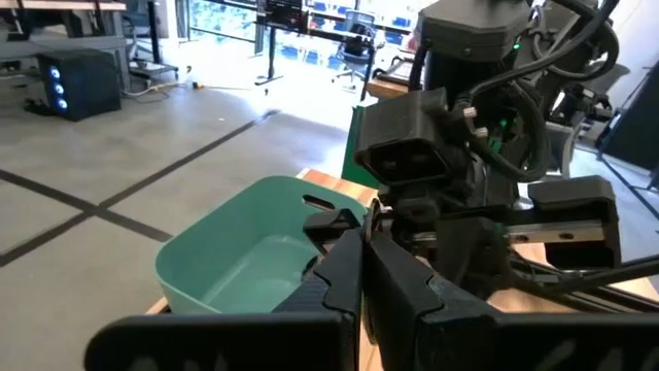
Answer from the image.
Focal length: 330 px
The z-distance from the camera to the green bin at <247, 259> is 21 in.
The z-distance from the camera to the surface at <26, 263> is 55 in.
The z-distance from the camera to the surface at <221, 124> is 120 in.
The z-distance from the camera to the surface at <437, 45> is 8 in.
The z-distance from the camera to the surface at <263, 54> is 182 in.
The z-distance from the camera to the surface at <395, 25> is 162 in.
